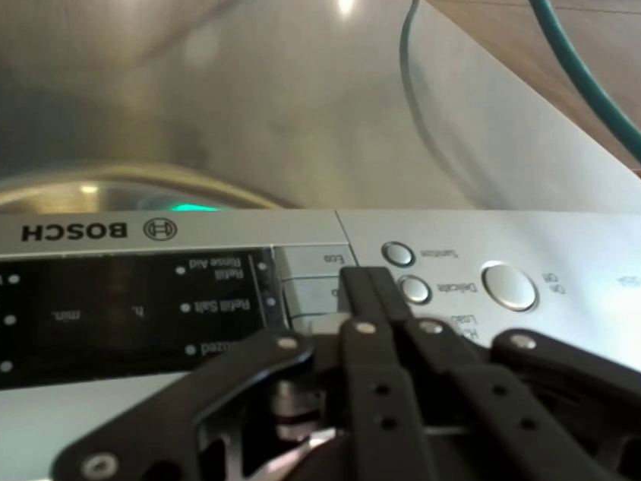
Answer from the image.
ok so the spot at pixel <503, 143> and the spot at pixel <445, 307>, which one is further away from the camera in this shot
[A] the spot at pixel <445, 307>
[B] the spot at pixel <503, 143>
[B]
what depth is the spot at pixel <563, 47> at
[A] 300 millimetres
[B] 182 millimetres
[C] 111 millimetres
[A]
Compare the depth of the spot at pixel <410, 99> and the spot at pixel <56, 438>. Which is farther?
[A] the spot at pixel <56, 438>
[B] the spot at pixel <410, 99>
[B]
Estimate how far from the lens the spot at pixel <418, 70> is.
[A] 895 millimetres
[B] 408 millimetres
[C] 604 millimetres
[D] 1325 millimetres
[B]
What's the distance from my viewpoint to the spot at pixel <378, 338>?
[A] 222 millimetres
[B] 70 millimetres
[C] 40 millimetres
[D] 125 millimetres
[D]
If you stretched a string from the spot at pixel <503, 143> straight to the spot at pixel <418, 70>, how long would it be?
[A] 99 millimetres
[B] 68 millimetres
[A]
